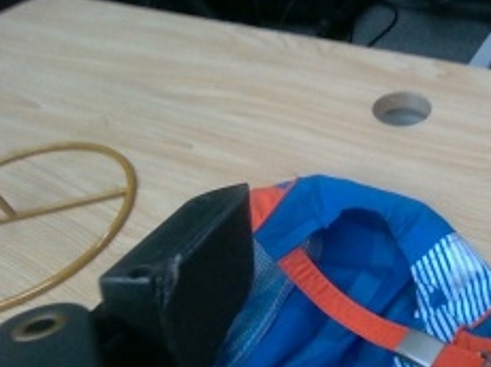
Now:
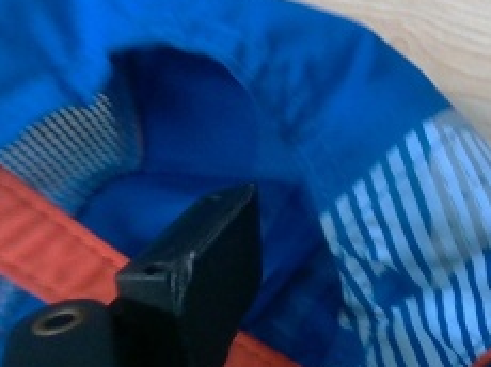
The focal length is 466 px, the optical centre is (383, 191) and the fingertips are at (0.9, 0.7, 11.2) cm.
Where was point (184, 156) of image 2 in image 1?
[339, 254]
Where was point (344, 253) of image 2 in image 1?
[419, 282]
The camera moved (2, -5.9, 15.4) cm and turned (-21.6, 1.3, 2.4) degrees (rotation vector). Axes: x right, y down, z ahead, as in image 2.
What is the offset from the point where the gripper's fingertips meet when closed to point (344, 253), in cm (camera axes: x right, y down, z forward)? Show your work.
In image 1: (419, 282)
Lens distortion: small
Corrected for the turn = (419, 282) rotated by (21.6, -1.3, -2.4) degrees = (408, 103)
Disparity in y = 103 − 253 = -150 px
Pixels from centre = 103 − 191 = -88 px
Depth = (focal length × move down − pixels from centre × move ahead) / disparity = (466 × (-5.9) − (-88) × 15.4) / (-150) = (-2749.4 − (-1355.2)) / (-150) = -1394.2 / (-150) = 9.3 cm
Right of the camera = (x − centre x) × depth / focal length = (344 − 383) × 9.3 / 466 = -0.8 cm
Down from the camera = (y − centre y) × depth / focal length = (253 − 191) × 9.3 / 466 = 1.2 cm
Offset = (right, down, depth) − fingertips = (-0.8, 1.2, 9.3) − (0.9, 0.7, 11.2) = (-1.7, 0.5, -1.9) cm
Would closing now pinch that exact spot? yes
